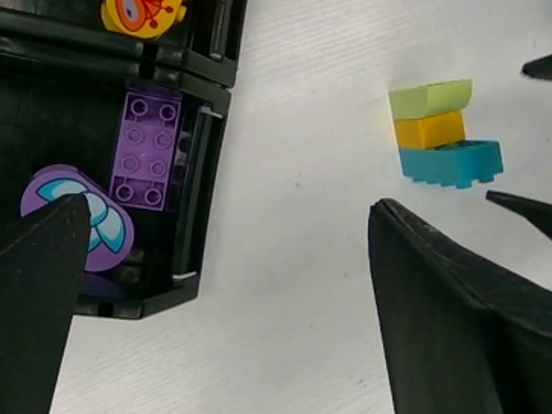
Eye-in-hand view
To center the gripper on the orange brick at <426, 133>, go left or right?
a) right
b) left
a) right
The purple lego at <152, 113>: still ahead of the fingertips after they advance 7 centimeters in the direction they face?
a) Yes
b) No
a) Yes
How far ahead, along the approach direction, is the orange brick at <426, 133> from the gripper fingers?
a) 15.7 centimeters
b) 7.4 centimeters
a) 15.7 centimeters
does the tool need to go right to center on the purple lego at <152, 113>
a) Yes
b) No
b) No
